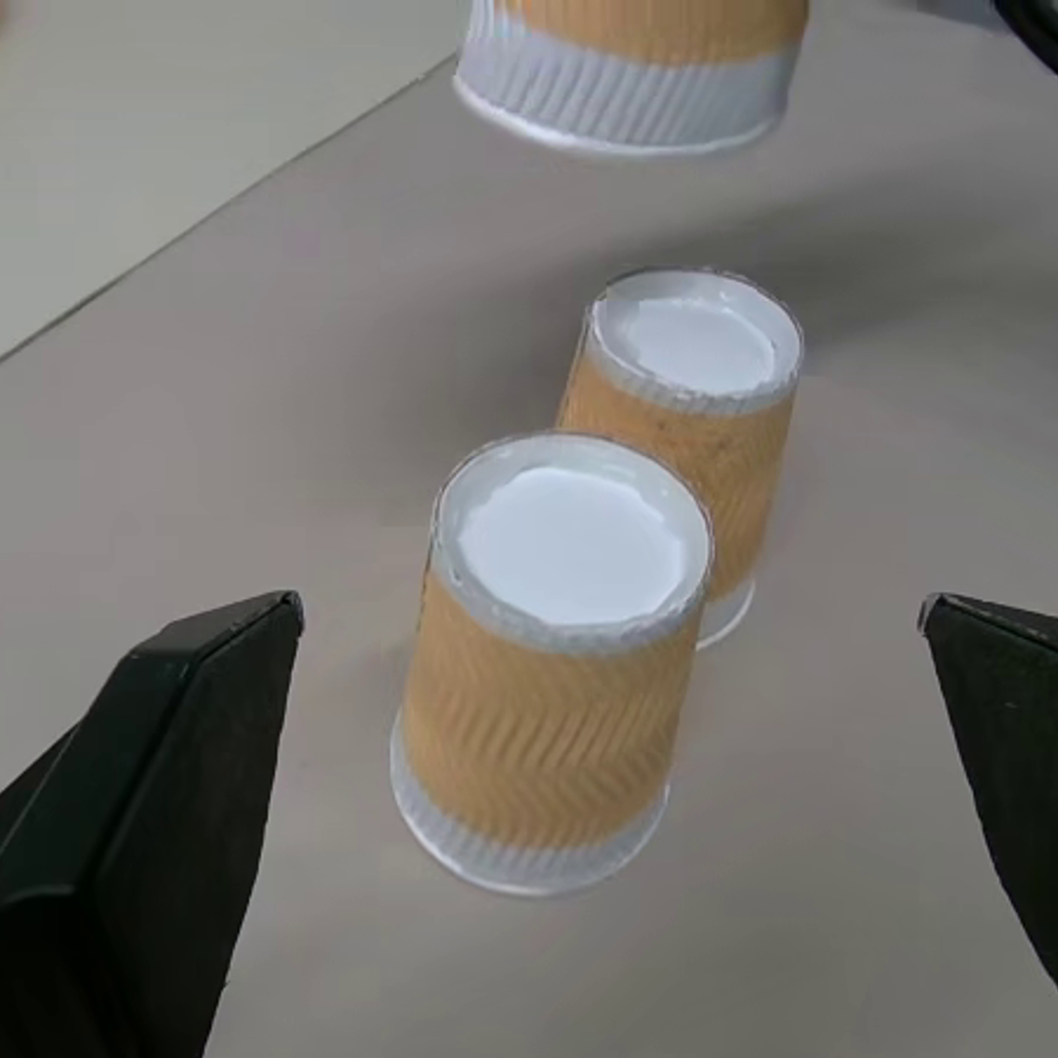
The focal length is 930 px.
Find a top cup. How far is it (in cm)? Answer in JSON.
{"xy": [586, 76], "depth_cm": 19.2}
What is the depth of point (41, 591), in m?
0.25
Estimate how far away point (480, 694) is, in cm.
17.6
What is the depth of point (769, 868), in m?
0.21
